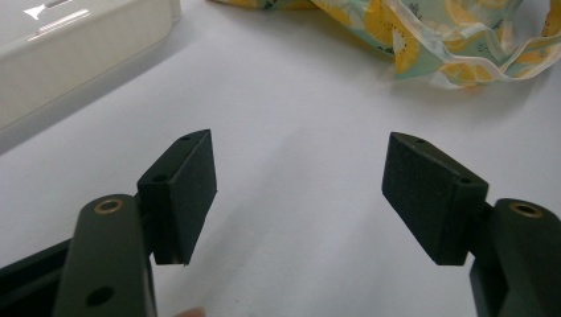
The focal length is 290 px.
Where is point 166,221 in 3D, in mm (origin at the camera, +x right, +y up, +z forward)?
(-29, -16, 74)

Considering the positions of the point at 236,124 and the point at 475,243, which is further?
the point at 236,124

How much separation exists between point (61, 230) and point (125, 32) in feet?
0.367

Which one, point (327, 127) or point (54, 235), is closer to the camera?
point (54, 235)

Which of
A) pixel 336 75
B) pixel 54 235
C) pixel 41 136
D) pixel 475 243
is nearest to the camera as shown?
pixel 475 243

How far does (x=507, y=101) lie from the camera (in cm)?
22.3

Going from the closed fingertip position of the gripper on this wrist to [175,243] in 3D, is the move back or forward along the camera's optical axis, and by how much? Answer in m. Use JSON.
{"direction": "back", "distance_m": 0.032}

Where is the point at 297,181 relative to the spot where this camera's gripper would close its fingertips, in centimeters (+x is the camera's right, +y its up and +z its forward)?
(0.4, -1.7, 5.3)

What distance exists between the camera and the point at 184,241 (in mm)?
77

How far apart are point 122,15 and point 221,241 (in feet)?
0.434

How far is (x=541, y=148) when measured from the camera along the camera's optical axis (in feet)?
0.671

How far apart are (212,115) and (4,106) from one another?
100 mm

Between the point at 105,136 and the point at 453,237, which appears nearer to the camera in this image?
the point at 453,237

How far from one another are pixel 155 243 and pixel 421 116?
0.618ft

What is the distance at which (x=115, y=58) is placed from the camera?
17.2 cm

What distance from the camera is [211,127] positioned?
0.555 feet

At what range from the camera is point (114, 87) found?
6.77 inches

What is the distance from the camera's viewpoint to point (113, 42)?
6.41 inches

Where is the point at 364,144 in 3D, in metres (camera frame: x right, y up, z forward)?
(0.053, 0.009, 0.181)

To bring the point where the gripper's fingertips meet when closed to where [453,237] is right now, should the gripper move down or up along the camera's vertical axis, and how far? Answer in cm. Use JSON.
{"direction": "down", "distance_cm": 2.6}

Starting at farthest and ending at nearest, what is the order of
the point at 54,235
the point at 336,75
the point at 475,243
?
the point at 336,75
the point at 54,235
the point at 475,243

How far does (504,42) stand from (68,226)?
0.304 m

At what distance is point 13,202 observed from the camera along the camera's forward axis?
5.26 inches

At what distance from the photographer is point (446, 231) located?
78mm

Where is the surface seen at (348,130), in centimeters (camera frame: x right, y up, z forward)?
(4.4, 1.8, 18.4)

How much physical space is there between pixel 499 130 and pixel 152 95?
0.239m

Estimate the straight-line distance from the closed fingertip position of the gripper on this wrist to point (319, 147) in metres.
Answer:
0.069
